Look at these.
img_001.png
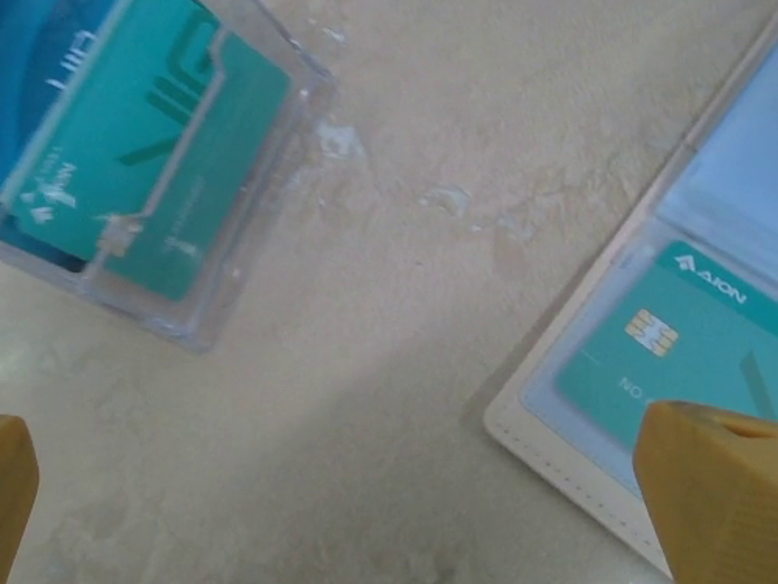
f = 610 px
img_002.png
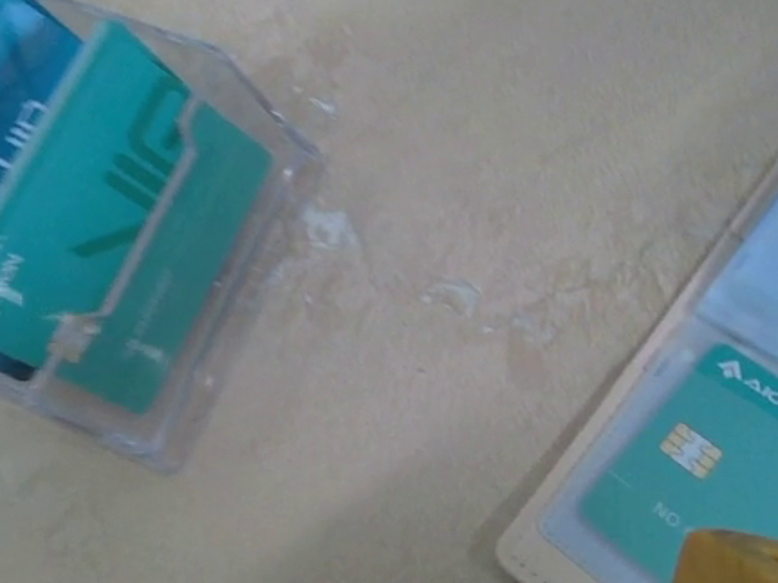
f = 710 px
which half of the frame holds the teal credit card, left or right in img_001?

left

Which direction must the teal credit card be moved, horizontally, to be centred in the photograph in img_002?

right

